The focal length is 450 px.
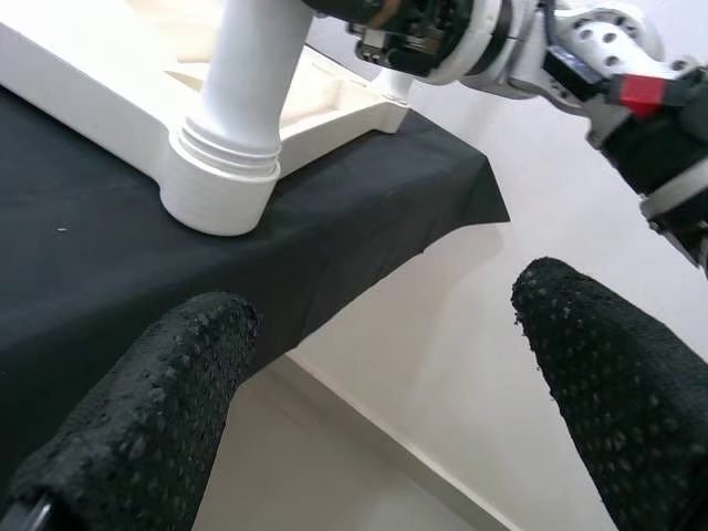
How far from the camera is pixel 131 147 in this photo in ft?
0.882

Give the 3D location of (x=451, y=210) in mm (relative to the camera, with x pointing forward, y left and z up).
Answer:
(621, -131, 74)

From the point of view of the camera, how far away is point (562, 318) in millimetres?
84

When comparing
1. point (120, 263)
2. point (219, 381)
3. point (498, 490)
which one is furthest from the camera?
point (498, 490)

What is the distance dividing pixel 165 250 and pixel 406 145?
38.9 centimetres

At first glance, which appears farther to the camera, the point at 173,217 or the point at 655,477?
the point at 173,217

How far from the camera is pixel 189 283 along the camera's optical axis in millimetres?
237

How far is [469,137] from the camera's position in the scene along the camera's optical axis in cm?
67.9

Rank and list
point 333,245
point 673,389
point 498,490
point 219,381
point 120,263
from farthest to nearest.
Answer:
point 498,490 > point 333,245 > point 120,263 > point 219,381 > point 673,389

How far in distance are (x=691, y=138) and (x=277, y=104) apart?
210 millimetres

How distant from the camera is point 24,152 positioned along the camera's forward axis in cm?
24.5

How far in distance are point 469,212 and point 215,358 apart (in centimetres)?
64.2

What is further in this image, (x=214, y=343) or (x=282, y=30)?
(x=282, y=30)

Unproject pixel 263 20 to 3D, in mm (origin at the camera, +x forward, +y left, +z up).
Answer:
(214, 44, 117)

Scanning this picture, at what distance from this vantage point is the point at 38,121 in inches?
10.57

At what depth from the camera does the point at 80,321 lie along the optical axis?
192mm

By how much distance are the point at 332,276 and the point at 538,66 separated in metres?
0.218

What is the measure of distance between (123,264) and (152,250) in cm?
1.8

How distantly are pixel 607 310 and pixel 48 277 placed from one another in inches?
8.36

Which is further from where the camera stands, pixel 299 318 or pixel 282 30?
pixel 299 318

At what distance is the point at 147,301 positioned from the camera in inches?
8.52

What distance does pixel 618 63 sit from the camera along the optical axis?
232 millimetres

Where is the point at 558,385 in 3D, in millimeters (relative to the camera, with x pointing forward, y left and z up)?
(84, -37, -22)
